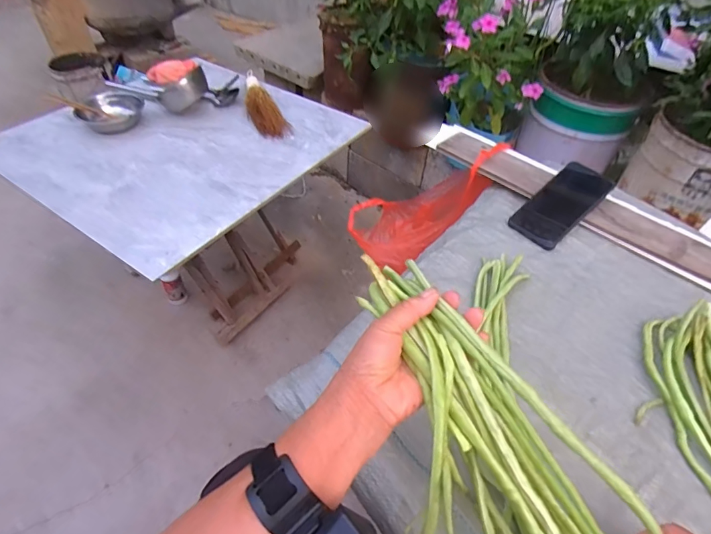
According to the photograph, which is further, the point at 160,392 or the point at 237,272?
the point at 237,272

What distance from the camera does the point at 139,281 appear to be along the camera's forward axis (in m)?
1.48

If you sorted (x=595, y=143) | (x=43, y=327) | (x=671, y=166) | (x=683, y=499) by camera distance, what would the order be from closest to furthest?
(x=683, y=499)
(x=671, y=166)
(x=595, y=143)
(x=43, y=327)

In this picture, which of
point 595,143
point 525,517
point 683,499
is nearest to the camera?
point 525,517

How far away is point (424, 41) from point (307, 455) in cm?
127.6

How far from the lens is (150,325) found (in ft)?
4.58

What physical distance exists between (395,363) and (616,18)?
41.65 inches

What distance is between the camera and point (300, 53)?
2223 mm

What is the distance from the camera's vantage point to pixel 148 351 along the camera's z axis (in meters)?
1.30

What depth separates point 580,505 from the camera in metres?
0.33

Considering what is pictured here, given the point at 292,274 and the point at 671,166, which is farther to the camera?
the point at 292,274

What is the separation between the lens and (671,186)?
3.347ft

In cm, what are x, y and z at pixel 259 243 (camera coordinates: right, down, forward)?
(-37.1, -9.1, 162.9)

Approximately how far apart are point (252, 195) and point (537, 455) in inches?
34.20

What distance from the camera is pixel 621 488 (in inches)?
12.86

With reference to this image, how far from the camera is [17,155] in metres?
1.07

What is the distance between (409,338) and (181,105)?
1.15 metres

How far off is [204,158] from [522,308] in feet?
3.08

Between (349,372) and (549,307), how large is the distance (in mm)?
347

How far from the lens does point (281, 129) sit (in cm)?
122.4

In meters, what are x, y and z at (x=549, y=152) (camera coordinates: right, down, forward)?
(0.557, -0.328, 1.220)

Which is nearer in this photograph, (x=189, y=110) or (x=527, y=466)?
(x=527, y=466)

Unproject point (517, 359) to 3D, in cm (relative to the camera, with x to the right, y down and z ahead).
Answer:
(19.4, 11.1, 50.7)
